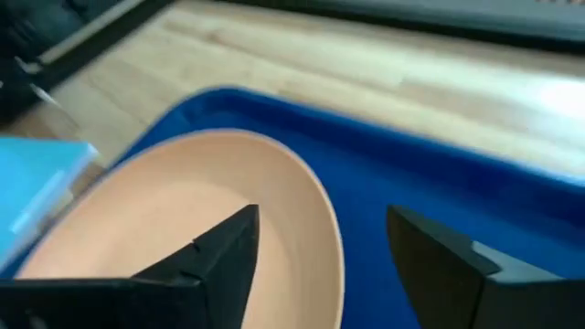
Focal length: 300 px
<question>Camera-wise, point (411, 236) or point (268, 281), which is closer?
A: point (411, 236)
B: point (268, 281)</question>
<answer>A</answer>
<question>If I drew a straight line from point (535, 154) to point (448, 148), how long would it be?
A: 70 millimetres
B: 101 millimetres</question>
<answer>A</answer>
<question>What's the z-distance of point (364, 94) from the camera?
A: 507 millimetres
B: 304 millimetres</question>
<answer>B</answer>
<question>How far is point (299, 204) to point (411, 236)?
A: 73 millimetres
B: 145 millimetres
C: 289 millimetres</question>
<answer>B</answer>
